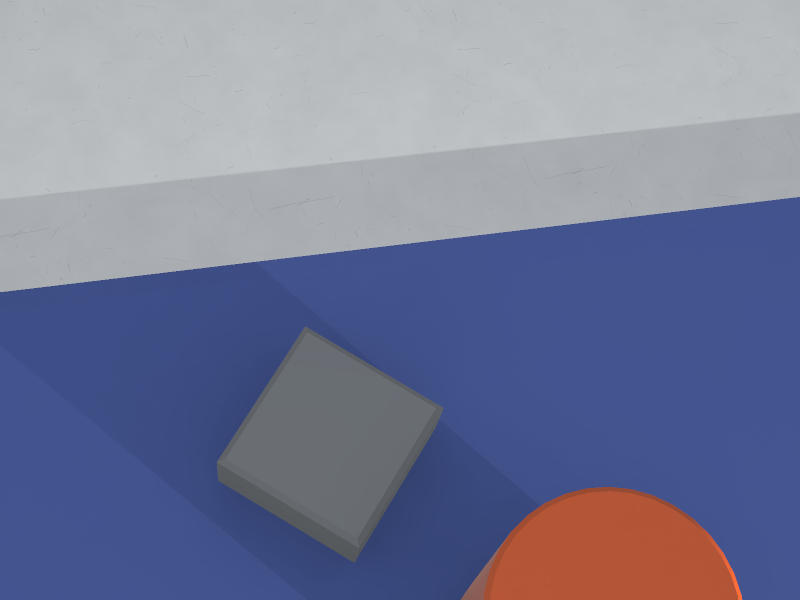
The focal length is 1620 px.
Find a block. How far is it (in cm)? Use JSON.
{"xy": [328, 443], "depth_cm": 33.4}
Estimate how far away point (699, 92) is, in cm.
212.2
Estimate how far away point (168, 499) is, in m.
0.35
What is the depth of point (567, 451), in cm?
35.8
